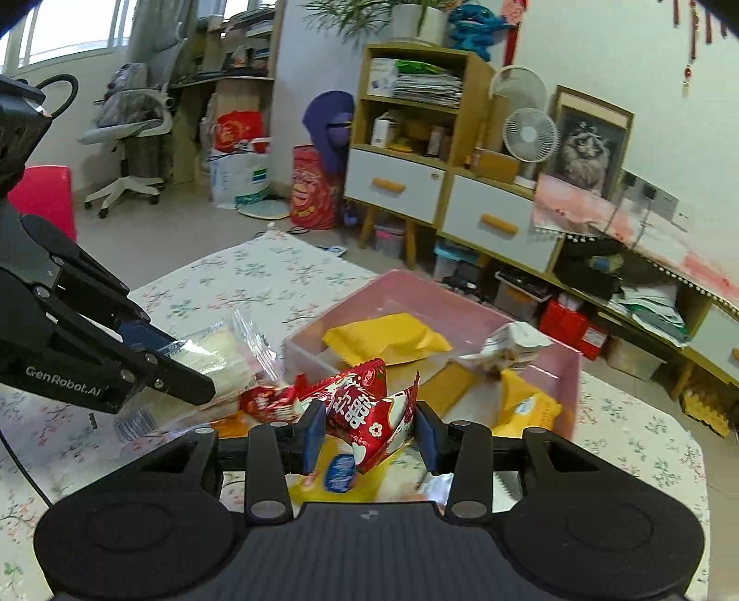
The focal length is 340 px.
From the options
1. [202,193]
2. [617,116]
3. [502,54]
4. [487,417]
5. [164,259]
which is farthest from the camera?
[202,193]

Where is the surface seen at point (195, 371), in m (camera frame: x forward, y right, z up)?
(0.155, -0.088, -0.022)

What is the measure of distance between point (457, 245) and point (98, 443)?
1.090 meters

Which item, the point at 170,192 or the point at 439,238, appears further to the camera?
the point at 170,192

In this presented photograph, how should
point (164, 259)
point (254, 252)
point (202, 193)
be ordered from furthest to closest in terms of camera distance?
point (202, 193)
point (164, 259)
point (254, 252)

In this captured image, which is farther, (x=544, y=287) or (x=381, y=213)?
(x=381, y=213)

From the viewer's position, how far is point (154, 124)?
1353 millimetres

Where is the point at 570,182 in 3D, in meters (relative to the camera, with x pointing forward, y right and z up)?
(0.962, 0.687, 0.497)

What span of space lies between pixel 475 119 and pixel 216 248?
105.1 cm

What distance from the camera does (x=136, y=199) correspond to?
5.403ft

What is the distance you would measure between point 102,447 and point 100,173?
87.23 inches

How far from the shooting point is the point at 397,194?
1.087 meters

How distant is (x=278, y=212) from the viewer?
153.8cm

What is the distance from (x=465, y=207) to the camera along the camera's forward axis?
3.232 ft

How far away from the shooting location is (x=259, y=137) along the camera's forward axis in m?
1.423

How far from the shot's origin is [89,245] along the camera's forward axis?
116.5 centimetres

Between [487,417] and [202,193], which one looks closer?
[487,417]

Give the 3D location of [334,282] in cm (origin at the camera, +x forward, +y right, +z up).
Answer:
(46.5, -5.0, 6.1)

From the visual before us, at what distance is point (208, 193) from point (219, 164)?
14.51 inches

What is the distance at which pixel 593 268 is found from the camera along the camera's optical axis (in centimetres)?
81.8

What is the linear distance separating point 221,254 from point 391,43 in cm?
95.8

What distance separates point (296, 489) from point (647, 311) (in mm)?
1035

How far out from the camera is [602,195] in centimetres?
91.3
